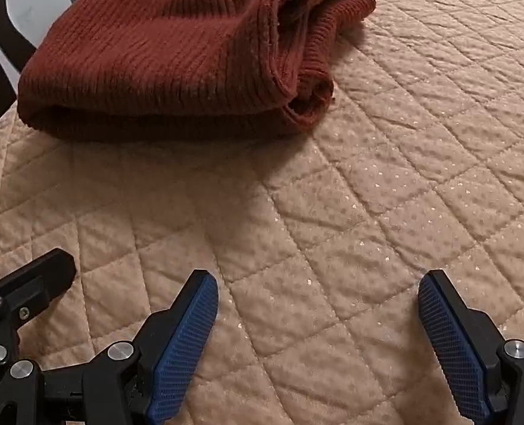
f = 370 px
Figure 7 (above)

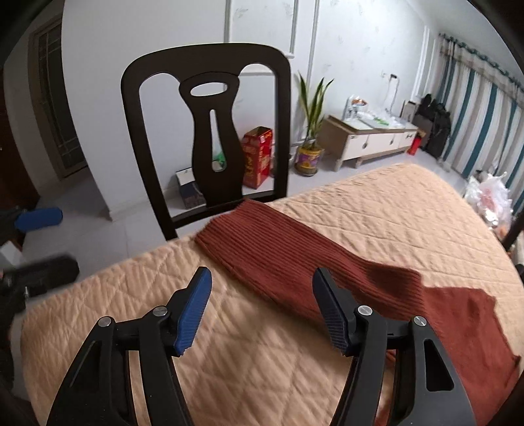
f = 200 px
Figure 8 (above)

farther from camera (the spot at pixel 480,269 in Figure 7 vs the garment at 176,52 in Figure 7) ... The garment at 176,52 in Figure 7.
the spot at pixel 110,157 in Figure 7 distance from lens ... 17.2 cm.
